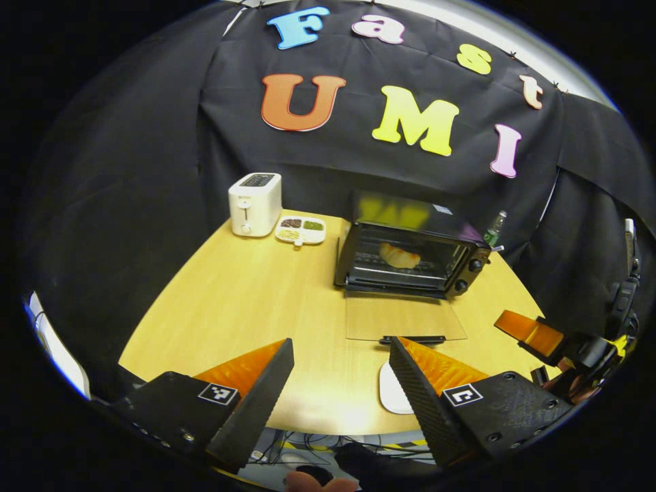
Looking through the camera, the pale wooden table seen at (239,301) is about 39.8 cm away.
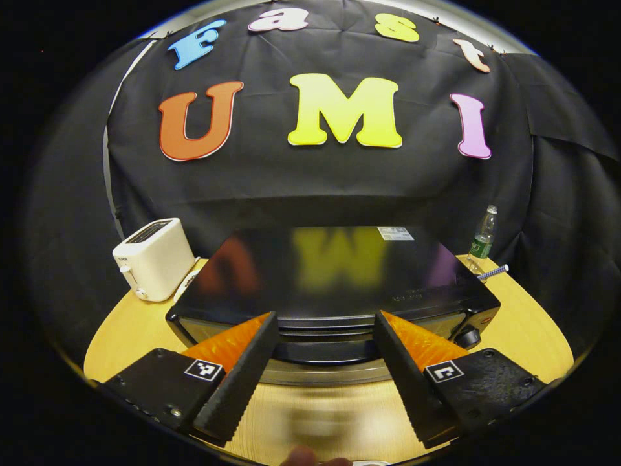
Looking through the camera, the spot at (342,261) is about 20.2 cm away.
